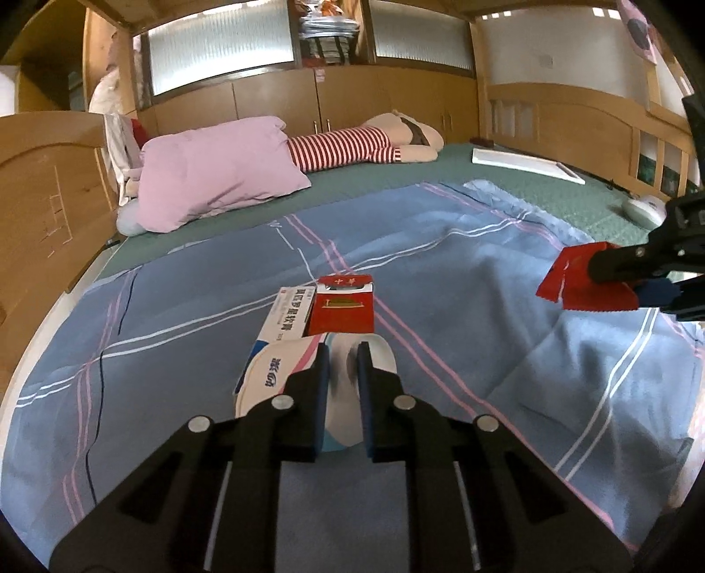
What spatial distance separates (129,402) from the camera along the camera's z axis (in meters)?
0.182

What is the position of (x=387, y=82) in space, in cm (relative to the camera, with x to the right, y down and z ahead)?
(23.1, -103.2, 109.8)

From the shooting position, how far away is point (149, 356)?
23.3 centimetres

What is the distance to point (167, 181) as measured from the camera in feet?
1.893

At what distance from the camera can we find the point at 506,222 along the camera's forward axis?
40.6cm

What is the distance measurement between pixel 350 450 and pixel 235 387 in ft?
0.354

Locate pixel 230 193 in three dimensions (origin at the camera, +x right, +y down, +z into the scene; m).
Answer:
(-0.282, -0.227, 0.617)

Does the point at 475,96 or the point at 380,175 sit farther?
the point at 475,96

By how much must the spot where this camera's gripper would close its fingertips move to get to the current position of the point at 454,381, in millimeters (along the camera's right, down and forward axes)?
(86, 41, 56)

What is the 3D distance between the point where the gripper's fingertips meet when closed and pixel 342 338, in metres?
0.014

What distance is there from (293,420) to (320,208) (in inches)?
20.20

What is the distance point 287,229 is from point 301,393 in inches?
16.42

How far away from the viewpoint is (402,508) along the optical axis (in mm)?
115

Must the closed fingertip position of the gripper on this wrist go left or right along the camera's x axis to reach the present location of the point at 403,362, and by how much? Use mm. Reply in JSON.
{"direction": "right", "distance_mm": 50}

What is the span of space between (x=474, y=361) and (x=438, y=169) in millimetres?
749

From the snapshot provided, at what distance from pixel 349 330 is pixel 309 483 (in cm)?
12.4

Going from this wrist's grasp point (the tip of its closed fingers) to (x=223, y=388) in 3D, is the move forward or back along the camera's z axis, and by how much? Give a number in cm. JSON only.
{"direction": "forward", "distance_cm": 7.1}

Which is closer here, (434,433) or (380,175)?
(434,433)

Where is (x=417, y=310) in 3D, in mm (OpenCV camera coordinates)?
(74, 27, 260)

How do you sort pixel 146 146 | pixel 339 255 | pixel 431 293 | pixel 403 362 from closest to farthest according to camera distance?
pixel 403 362
pixel 431 293
pixel 339 255
pixel 146 146

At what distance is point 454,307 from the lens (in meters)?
0.255

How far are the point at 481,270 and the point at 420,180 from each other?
459mm

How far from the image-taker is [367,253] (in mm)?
361

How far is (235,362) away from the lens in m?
0.226

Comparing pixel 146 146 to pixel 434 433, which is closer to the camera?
pixel 434 433

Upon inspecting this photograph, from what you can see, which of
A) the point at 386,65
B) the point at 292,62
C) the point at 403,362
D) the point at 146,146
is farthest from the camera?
the point at 386,65

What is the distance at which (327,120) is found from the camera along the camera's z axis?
112.0 cm
